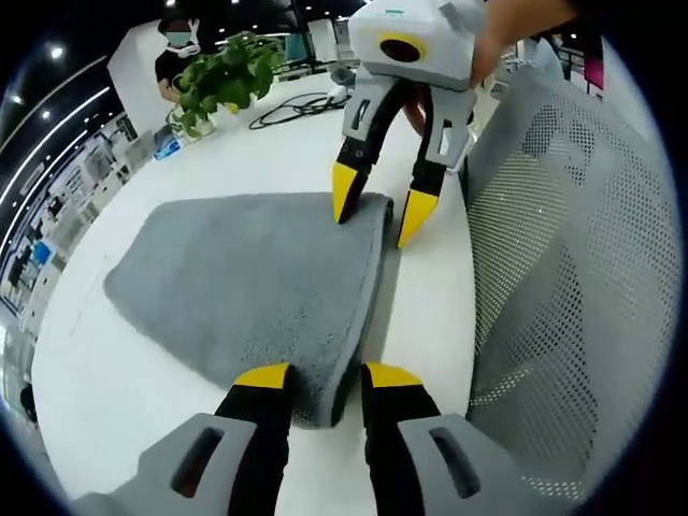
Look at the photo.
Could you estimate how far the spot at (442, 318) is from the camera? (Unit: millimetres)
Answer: 138 mm, roughly.
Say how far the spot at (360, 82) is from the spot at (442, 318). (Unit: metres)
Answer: Around 0.189 m.
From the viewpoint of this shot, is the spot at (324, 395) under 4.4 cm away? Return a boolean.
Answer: False
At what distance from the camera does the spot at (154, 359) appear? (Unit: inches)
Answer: Close to 5.8 in.
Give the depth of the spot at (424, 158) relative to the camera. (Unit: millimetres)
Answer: It's 141 mm away.
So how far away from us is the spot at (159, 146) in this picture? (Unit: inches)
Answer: 23.2 in, roughly.
